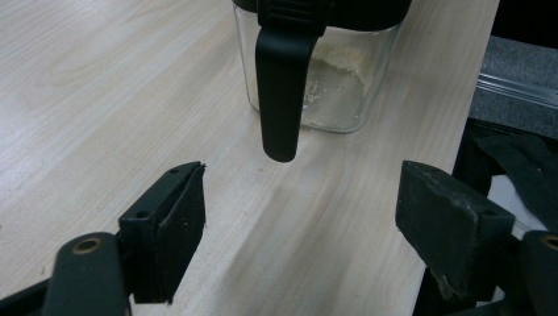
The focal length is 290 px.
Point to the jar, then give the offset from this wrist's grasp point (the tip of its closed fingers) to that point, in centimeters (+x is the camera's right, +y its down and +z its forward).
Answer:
(336, 79), offset (1.6, -4.2, 1.7)

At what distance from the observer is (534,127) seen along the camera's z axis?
764 millimetres

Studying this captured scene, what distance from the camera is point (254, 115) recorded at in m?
0.17

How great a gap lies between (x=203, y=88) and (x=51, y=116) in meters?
0.10

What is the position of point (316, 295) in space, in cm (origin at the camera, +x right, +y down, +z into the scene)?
(1.6, 5.8, 11.9)

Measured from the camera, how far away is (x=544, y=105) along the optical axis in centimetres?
80.0

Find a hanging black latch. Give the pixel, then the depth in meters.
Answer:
[282, 92], 0.104 meters

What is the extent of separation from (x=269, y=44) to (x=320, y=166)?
0.251ft

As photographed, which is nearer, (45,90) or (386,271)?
(386,271)

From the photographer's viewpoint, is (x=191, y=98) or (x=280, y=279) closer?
(x=280, y=279)

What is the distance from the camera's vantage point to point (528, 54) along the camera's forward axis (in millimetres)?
895

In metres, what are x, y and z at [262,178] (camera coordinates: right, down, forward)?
(-0.008, 0.011, 0.150)

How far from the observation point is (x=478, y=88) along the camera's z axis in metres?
0.85

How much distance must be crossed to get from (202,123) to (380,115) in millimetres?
108

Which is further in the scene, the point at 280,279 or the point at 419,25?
the point at 419,25

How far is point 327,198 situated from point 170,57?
153mm

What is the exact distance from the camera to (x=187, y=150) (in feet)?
0.53

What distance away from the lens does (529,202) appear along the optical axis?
0.703 ft

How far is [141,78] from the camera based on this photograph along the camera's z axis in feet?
0.64
